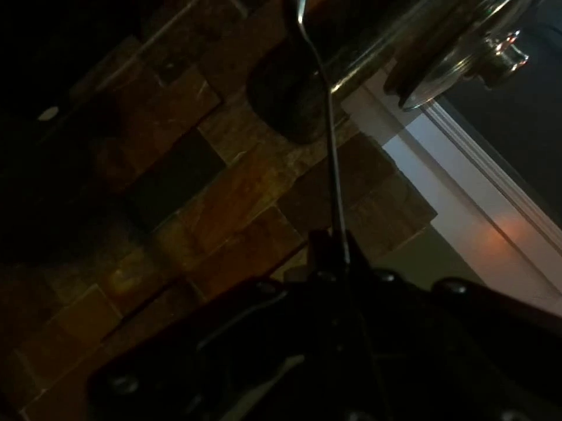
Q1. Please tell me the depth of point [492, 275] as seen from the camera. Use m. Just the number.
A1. 1.936

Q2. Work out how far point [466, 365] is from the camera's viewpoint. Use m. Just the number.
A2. 0.086

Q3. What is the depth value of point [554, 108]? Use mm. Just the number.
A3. 2140

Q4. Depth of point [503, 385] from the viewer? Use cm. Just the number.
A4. 7.9

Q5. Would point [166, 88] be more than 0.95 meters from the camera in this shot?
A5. nope

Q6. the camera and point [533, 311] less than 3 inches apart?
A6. nope

